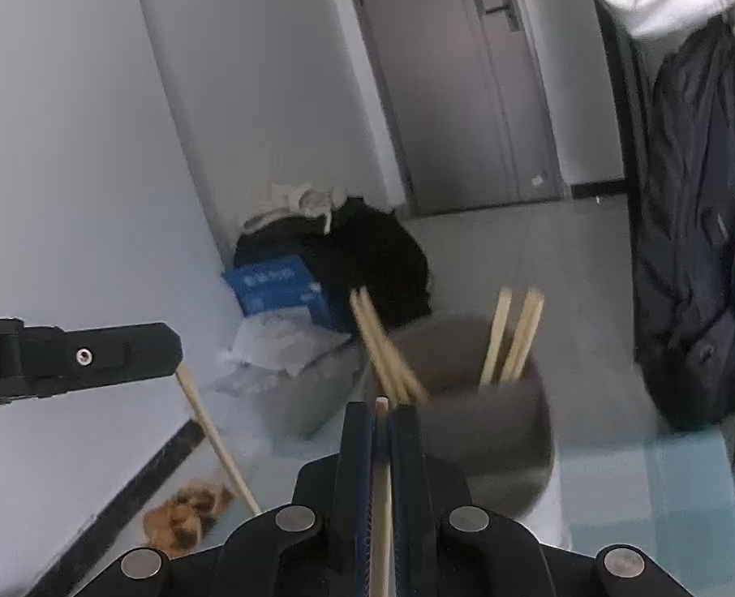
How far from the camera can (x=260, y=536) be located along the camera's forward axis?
0.07m

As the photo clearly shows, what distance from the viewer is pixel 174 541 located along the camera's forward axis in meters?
0.84

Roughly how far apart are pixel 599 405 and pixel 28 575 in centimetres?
132.7

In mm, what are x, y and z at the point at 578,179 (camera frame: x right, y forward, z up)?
(1063, 2323, 599)

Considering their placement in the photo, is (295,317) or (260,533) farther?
(295,317)

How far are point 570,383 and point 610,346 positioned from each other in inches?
7.14

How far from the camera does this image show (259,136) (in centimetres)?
170.3

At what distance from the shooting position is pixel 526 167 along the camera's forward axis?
2.41 m

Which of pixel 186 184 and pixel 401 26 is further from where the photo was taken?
pixel 401 26

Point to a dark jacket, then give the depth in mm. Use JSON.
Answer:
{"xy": [694, 229], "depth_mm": 422}

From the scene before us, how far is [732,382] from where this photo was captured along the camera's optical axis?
1.465 ft

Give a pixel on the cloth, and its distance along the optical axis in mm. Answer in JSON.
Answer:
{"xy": [654, 505], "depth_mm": 312}

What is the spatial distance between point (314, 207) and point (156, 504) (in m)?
0.94

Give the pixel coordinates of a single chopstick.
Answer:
(380,546)

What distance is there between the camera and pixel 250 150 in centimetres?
164.7

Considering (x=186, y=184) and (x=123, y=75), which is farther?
(x=186, y=184)

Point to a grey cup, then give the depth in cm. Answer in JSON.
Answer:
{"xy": [492, 416], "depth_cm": 28.6}

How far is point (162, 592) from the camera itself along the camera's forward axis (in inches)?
2.49

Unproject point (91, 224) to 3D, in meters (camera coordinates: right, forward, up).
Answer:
(-0.663, 1.059, 0.174)

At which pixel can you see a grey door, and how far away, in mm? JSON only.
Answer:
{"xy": [443, 35], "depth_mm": 2242}

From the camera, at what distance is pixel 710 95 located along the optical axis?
1.218ft

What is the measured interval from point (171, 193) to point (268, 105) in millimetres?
645
